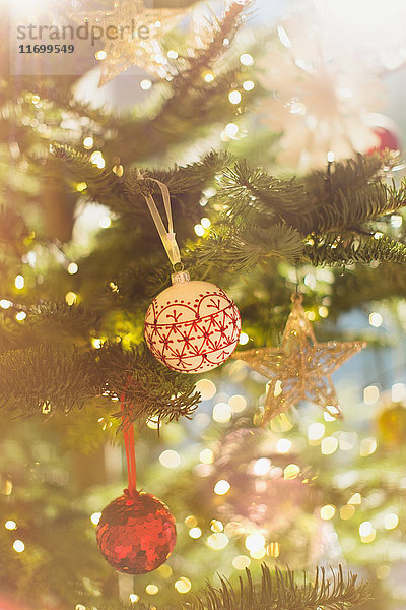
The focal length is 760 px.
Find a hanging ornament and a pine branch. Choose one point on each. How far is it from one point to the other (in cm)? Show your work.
Hanging ornament: at (189, 312), depth ≈ 53.6 cm
Pine branch: at (245, 247), depth ≈ 55.8 cm
Difference across the image ≈ 6.3 cm
Depth difference = 55.8 - 53.6 = 2.2 cm
Distance = √(difference across the image² + depth difference²) = √(6.3² + 2.2²) = 6.7 cm
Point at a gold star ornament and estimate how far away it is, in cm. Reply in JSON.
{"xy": [299, 366], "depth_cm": 66.2}
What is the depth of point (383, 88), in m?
0.81
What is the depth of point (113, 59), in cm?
72.5
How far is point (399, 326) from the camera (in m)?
0.86
